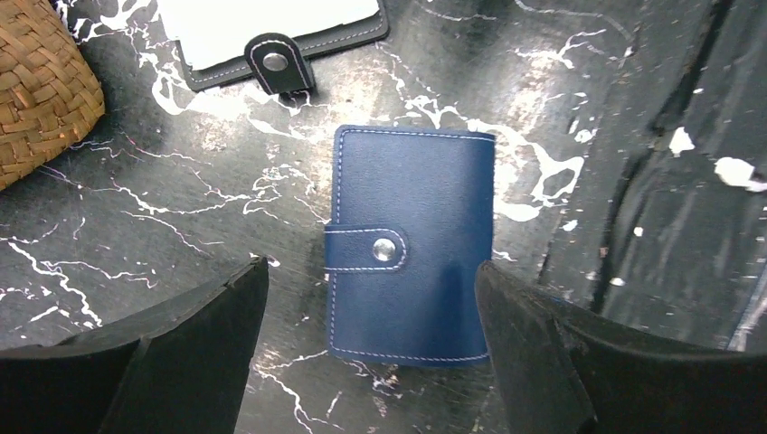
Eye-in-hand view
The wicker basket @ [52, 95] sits 15.6 centimeters from the gripper's fingertips.
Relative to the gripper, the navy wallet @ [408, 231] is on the right.
